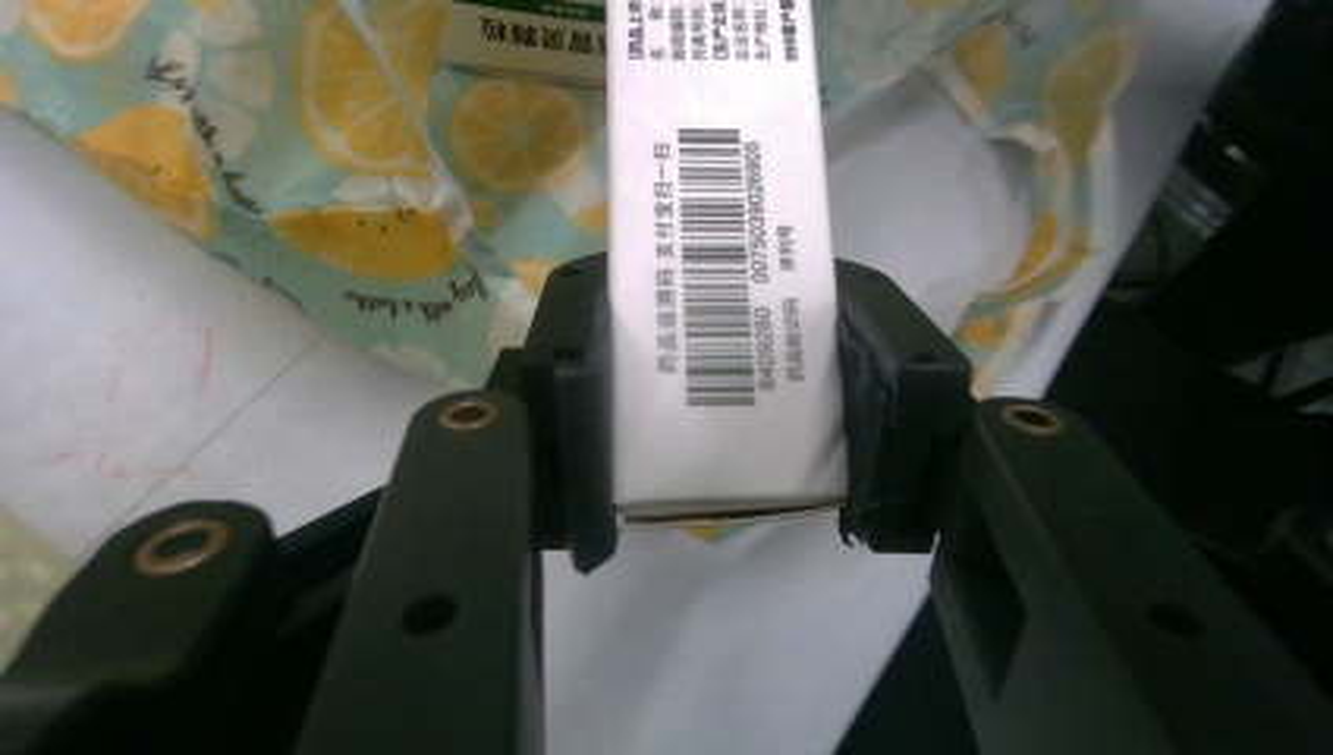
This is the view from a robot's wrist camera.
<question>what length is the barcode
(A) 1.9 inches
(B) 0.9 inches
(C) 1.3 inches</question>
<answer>(C) 1.3 inches</answer>
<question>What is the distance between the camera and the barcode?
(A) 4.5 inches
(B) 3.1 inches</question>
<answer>(B) 3.1 inches</answer>
